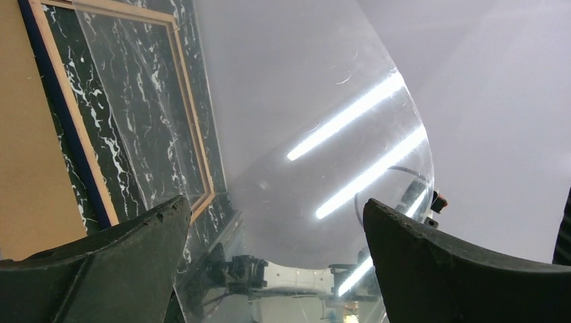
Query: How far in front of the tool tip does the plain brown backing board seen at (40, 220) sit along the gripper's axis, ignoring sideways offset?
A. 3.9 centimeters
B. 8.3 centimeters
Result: B. 8.3 centimeters
